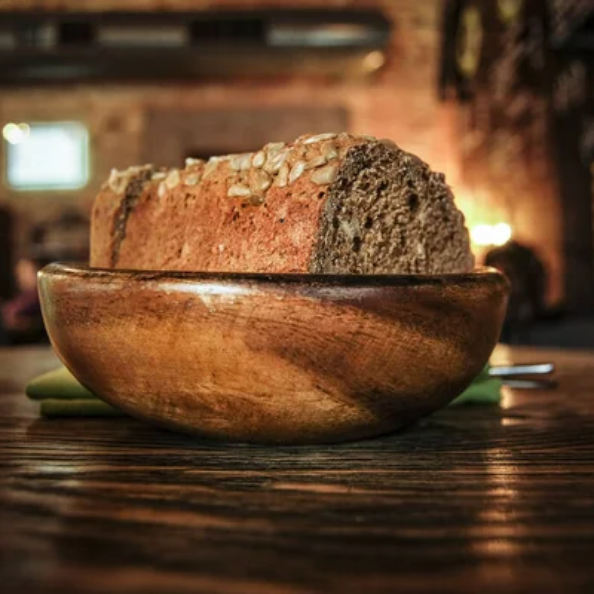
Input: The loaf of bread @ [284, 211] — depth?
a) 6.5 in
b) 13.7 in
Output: b)
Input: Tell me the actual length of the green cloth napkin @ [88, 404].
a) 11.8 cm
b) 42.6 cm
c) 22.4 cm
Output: c)
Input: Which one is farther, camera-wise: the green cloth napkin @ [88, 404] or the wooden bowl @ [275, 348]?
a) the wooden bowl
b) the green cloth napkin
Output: b)
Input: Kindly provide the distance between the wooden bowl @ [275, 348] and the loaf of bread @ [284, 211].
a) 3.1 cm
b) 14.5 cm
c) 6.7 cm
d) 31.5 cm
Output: c)
